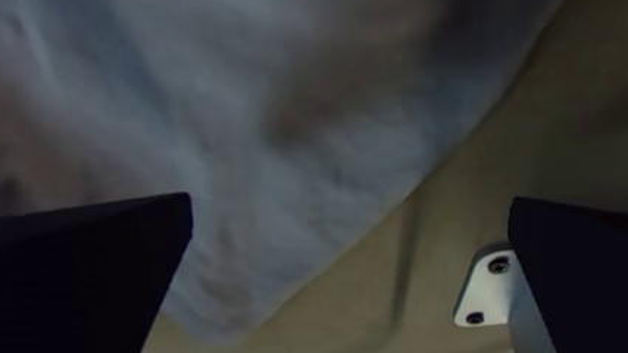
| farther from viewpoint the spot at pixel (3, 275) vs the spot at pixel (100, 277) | the spot at pixel (100, 277) |
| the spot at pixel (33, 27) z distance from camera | 10 cm |
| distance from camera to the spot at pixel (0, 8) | 10 cm |
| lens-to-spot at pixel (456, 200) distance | 14 cm |
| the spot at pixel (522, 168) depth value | 13 cm |
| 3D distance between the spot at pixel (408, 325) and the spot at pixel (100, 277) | 15 cm |
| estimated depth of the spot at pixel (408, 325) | 20 cm |
